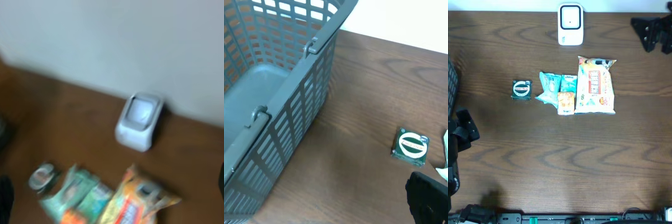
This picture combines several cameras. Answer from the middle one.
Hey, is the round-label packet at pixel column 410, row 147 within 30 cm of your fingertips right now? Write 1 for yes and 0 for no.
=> 0
